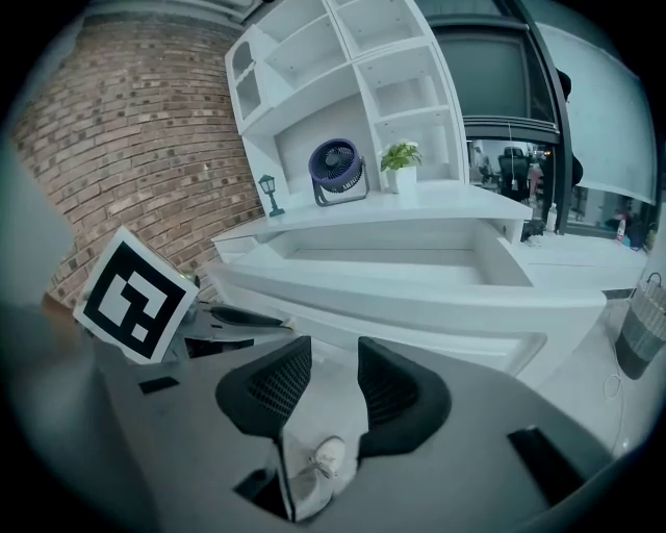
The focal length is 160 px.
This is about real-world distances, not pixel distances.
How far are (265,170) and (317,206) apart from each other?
2.009 ft

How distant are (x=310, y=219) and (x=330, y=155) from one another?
0.241 metres

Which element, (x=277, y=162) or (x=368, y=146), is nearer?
(x=368, y=146)

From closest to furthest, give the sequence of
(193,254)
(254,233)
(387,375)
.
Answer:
(387,375) → (254,233) → (193,254)

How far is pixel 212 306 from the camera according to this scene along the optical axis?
14.1 cm

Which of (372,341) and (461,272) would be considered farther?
(461,272)

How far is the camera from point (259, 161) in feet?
2.664

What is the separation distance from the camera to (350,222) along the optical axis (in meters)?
0.270

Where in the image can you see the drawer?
(416, 276)

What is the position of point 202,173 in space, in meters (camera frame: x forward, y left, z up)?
(0.648, 0.729, 0.488)

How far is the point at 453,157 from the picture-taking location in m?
0.419

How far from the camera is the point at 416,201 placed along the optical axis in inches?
10.41

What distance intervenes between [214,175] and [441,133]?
1191mm

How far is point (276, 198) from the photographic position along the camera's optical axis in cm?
94.5

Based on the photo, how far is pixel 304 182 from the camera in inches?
39.00

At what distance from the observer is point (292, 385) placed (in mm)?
80

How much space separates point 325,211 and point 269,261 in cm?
23.1

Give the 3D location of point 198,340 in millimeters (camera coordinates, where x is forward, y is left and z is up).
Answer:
(87, 100, -58)
